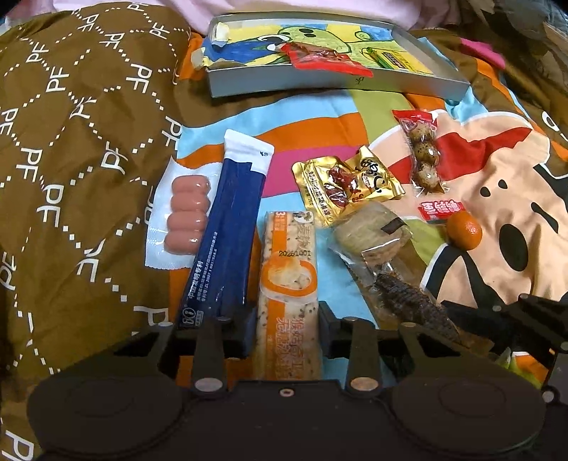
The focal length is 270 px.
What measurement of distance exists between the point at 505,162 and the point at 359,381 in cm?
32.6

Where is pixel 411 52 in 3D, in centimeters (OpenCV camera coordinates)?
(22.9, -35.2, 35.1)

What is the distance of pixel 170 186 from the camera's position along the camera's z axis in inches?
7.58

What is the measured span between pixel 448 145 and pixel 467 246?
13.1 centimetres

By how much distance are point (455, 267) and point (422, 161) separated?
0.407 ft

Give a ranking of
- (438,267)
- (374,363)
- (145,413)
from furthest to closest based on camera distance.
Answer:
(438,267) > (374,363) > (145,413)

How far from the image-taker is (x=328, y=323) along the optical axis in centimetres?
10.7

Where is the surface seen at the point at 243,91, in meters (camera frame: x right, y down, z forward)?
(-0.047, -0.166, 0.252)

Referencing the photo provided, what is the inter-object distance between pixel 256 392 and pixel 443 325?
0.139m

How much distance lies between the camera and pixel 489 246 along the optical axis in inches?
8.03

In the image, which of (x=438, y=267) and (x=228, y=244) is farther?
(x=438, y=267)

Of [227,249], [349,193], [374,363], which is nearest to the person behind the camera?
[374,363]

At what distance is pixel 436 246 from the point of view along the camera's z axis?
8.14 inches

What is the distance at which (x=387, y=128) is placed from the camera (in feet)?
0.842

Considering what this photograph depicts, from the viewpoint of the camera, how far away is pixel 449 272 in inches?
7.42

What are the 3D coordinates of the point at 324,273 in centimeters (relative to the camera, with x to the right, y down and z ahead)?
(2.8, 2.2, 19.4)

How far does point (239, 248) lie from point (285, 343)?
0.076m

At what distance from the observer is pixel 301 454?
0.039 metres

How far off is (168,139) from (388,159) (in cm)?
22.9

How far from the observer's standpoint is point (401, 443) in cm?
4.0

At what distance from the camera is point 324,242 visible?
21.0cm

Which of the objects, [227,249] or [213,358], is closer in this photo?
[213,358]

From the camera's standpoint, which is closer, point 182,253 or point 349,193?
point 182,253
